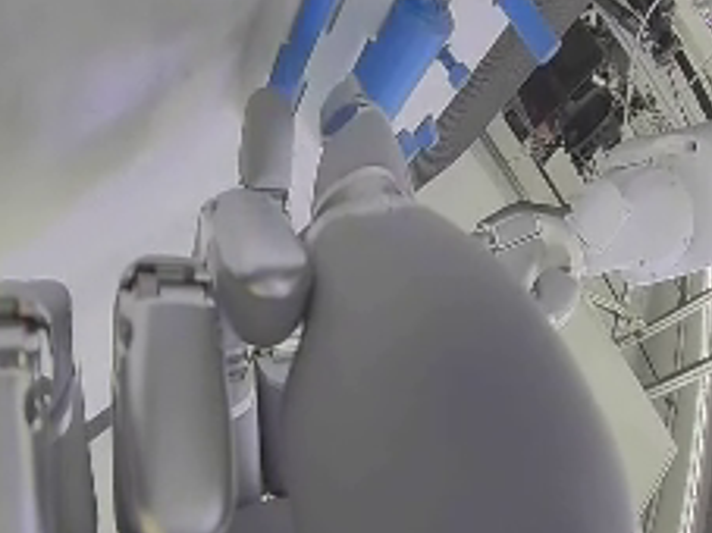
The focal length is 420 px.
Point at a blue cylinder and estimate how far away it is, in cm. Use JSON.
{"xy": [418, 23], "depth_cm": 12.9}
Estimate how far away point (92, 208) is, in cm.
12.5
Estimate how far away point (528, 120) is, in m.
1.697
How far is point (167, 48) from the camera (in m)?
0.102
